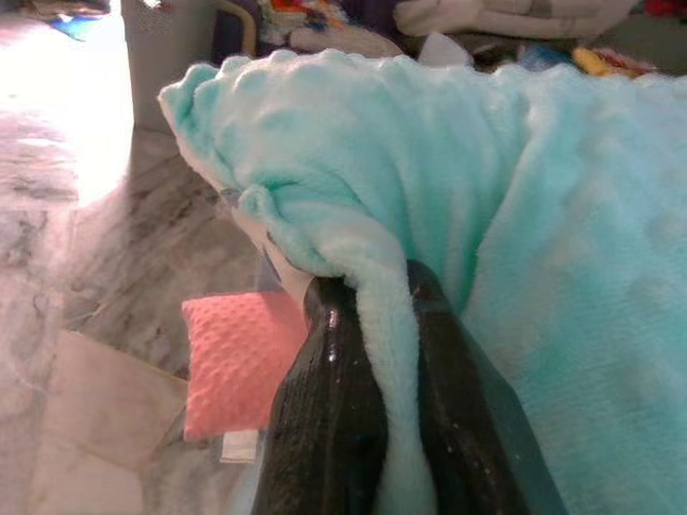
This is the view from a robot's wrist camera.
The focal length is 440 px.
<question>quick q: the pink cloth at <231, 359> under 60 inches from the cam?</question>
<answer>Yes</answer>
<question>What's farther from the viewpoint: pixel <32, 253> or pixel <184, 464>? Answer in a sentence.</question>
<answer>That's pixel <32, 253>.</answer>
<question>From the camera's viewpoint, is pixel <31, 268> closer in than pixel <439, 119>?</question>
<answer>No</answer>
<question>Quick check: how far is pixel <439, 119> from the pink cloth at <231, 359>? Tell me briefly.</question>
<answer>Estimated: 24.2 inches.</answer>
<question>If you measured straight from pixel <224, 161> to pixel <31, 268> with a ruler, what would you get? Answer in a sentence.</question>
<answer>They're about 49.8 inches apart.</answer>
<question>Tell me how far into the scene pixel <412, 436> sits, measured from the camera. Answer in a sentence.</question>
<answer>The camera is 2.4 inches from pixel <412, 436>.</answer>
